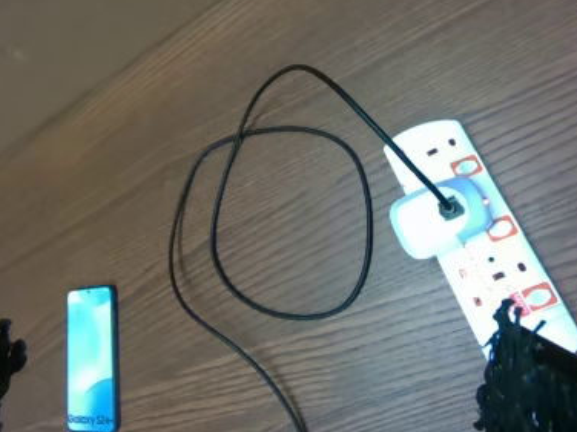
How far left or right of the fingertips is the socket seen at (487, 253)?
Answer: right: 17.7 cm
Measured only along the gripper's pointing direction, how far away from the fingertips is the socket seen at (487, 253)?
Answer: ~24.6 cm
